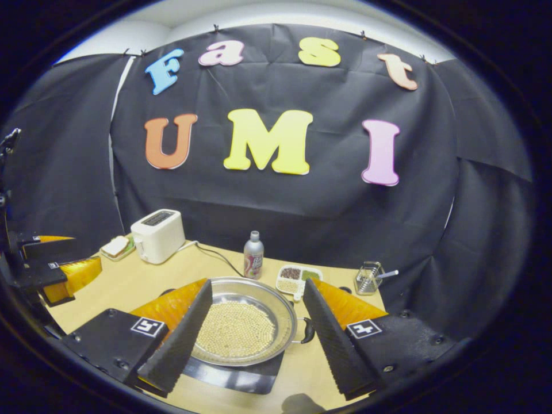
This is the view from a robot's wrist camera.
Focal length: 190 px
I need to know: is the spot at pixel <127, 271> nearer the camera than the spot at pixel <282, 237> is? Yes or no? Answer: Yes
